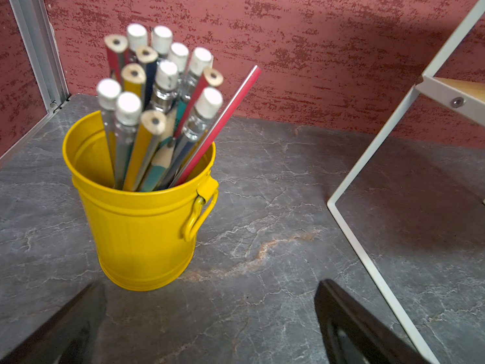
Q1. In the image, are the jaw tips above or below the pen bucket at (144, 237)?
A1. below

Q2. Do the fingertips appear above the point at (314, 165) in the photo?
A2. no

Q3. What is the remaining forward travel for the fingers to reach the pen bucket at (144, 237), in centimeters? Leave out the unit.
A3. 4

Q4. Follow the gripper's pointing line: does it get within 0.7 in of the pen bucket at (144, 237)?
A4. no

